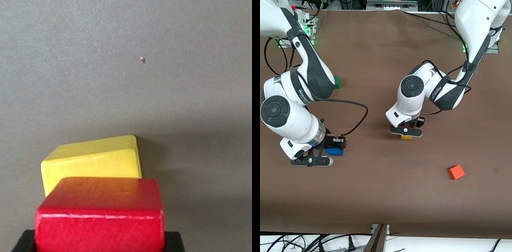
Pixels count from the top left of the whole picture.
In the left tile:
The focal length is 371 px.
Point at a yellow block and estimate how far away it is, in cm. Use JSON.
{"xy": [93, 161], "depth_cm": 18.8}
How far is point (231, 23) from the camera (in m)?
0.217
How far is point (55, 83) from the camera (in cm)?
22.4
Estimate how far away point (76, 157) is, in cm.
19.0
